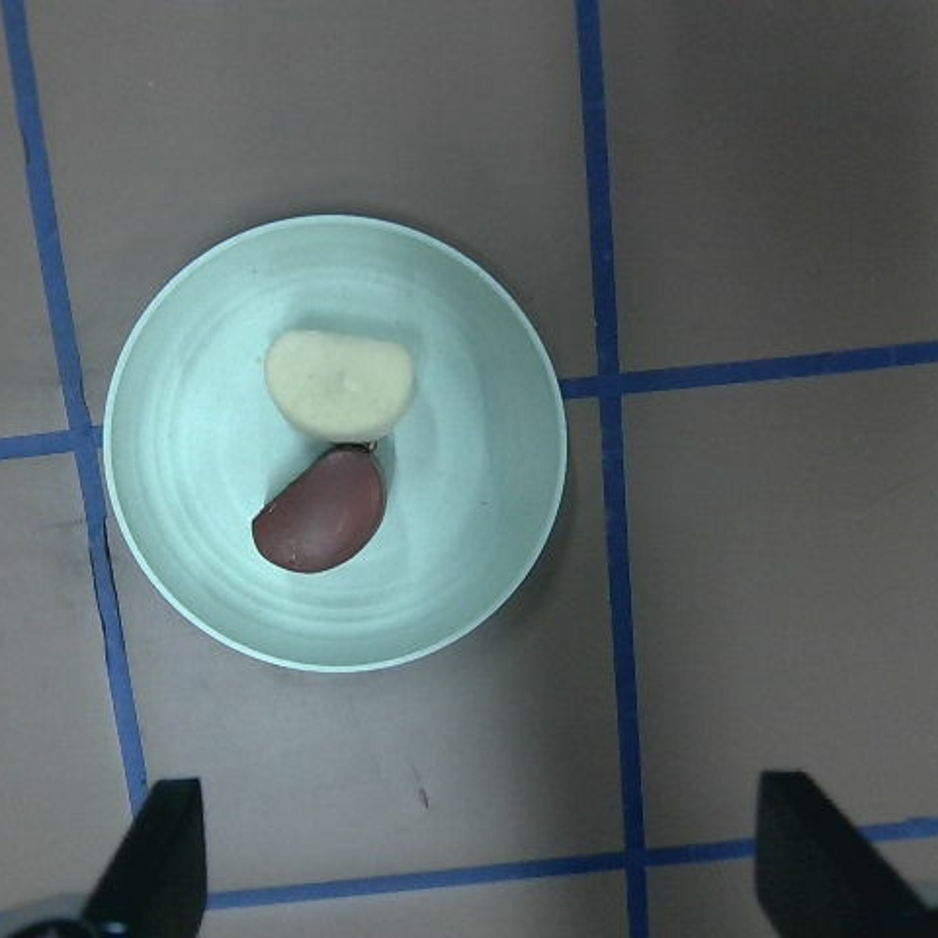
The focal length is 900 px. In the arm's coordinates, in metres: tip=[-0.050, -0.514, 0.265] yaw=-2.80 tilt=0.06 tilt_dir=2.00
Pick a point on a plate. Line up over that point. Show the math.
Plate: pixel (200, 448)
Where the gripper would land: (427, 503)
Error right in the image ~ -0.104 m
Error up in the image ~ 0.026 m
Image right, in the arm's axes = (cos(yaw), sin(yaw)) = (cos(-2.80), sin(-2.80)) = (-0.942, -0.335)
Image up, in the arm's axes = (-sin(yaw), cos(yaw)) = (0.335, -0.942)
Move = error right * image right + error up * image up = -0.104 * (-0.942, -0.335) + 0.026 * (0.335, -0.942) = (0.107, 0.010) m
New position = tip + move = (-0.050, -0.514) + (0.107, 0.010) = (0.057, -0.504) m
Distance to move = sqrt(0.107**2 + 0.010**2) = 0.107 m
Lined up already (within 0.02 m)? 0.107 >= 0.02, so no
